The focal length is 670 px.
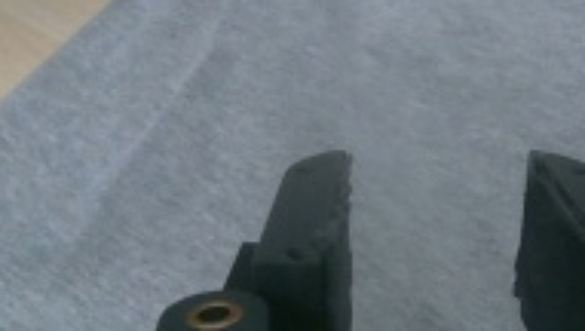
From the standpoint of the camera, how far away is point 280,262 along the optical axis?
0.07m

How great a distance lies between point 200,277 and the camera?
184mm

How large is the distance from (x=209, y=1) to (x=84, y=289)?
10.8cm

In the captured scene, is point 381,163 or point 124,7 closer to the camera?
point 381,163

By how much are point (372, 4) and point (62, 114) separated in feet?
0.35

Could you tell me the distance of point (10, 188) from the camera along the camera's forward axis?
21.3 cm

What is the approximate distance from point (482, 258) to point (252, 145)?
0.08 meters

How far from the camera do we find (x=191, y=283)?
0.18 meters

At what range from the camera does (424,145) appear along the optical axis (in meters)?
0.19

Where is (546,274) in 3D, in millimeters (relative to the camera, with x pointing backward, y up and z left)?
(-88, -15, -35)

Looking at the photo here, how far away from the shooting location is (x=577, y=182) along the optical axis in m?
0.09

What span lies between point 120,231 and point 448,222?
0.303 feet

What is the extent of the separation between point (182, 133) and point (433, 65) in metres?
0.08

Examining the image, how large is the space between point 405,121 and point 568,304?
119 mm

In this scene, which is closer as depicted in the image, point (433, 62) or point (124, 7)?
point (433, 62)

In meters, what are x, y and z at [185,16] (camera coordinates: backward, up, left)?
(-0.238, 0.052, 0.036)

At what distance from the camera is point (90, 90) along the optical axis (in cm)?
22.9

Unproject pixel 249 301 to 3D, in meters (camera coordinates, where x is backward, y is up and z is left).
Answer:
(-0.073, -0.015, 0.004)

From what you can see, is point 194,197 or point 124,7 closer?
point 194,197

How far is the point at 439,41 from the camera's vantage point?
0.21m

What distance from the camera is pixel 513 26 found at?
205 mm
